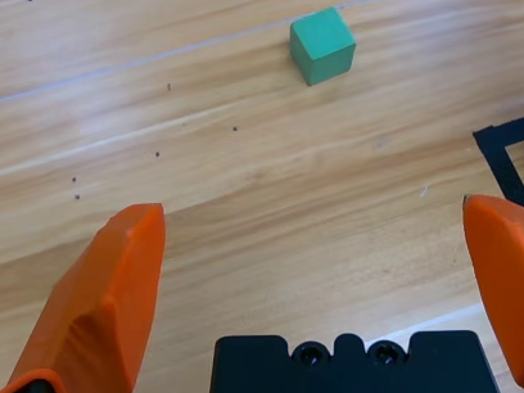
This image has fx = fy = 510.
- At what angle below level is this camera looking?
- 72°
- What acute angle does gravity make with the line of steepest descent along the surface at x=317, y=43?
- 88°
